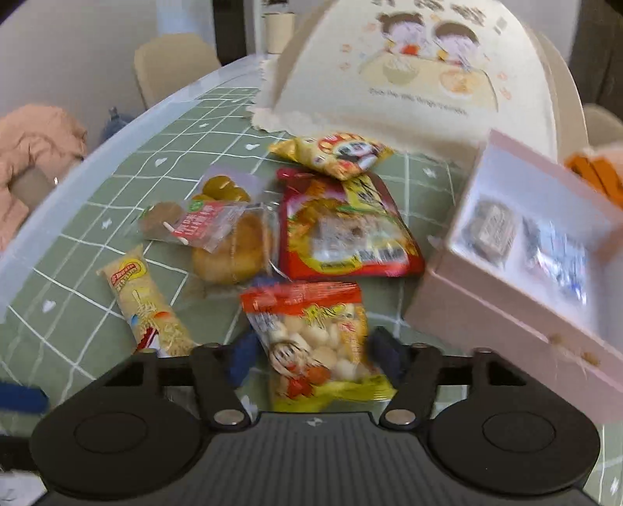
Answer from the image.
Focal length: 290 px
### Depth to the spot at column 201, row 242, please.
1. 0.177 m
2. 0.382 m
1

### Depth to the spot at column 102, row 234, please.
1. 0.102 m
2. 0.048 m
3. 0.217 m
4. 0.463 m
3

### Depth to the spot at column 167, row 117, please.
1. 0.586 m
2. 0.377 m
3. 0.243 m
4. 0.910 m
2

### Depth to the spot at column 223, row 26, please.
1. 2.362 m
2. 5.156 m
1

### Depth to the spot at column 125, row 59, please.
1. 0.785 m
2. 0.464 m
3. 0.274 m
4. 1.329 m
4

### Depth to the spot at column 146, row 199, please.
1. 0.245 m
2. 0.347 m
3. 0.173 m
1

